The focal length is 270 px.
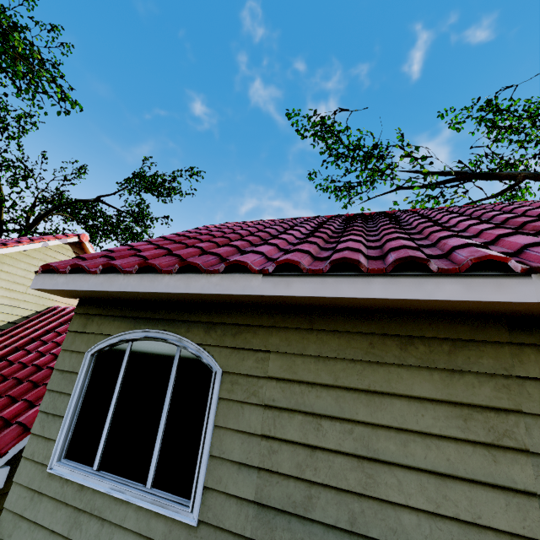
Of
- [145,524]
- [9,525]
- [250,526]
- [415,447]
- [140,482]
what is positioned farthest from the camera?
[9,525]

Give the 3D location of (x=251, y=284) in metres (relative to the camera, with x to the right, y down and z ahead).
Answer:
(-0.17, 0.14, 2.54)

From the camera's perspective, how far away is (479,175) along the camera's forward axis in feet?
41.9

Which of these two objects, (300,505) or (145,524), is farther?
(145,524)

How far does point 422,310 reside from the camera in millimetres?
2330

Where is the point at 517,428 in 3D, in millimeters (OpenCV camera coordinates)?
(1806, 1154, 1969)

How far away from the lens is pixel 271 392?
2.60 metres

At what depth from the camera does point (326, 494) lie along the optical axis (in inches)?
86.2

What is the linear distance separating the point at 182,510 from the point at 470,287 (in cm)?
312

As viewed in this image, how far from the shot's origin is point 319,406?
243 cm

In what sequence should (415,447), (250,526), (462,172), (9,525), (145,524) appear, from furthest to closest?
1. (462,172)
2. (9,525)
3. (145,524)
4. (250,526)
5. (415,447)

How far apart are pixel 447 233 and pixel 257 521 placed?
3.24 m

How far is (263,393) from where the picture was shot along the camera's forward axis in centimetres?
262

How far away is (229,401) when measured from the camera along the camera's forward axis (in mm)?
2709

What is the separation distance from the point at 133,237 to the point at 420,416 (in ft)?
78.7

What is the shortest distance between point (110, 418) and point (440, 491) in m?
3.28

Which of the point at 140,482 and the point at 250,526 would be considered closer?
the point at 250,526

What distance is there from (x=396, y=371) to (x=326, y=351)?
61 cm

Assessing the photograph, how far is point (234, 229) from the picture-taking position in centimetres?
588

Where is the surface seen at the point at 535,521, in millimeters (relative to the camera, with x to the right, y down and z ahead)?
(1753, 1658, 1783)

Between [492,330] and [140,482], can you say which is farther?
[140,482]

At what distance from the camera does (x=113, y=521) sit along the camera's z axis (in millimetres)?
2641

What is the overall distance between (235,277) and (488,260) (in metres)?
2.21
